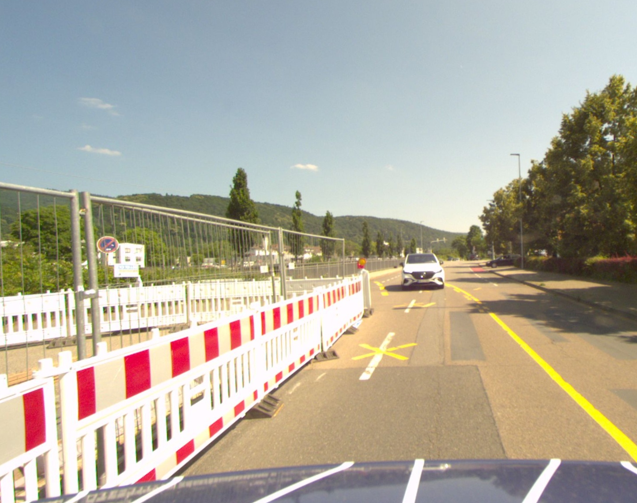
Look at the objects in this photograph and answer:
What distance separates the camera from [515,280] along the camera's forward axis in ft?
68.5

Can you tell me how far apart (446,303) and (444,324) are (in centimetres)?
386

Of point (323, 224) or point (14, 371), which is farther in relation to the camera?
point (323, 224)

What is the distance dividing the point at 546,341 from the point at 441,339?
1.99 m

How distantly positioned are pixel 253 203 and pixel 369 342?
14.7m

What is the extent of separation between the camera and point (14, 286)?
16101 millimetres

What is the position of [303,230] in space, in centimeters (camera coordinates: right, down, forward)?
(-59, -136, 2778)

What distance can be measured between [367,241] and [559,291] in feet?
112

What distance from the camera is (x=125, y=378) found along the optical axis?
2.77 metres

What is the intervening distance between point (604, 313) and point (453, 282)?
13.4 meters

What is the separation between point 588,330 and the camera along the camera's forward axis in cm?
742

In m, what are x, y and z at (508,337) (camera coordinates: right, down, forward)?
(3.78, 1.71, 7.26)

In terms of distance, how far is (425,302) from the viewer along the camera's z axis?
1367cm

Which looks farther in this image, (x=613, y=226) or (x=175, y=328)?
(x=613, y=226)

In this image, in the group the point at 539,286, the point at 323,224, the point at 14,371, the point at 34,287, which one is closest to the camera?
the point at 14,371

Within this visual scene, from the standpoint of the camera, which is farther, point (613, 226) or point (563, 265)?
point (563, 265)

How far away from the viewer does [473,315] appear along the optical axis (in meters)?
10.2

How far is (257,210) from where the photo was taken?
21768 mm

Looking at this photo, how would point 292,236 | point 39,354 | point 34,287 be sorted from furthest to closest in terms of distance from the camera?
point 292,236 > point 34,287 > point 39,354

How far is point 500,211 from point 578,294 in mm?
38802

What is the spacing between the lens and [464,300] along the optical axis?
1350 centimetres

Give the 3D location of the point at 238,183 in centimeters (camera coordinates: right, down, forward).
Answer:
(-350, -327, 2128)

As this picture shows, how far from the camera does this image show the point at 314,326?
20.2 feet
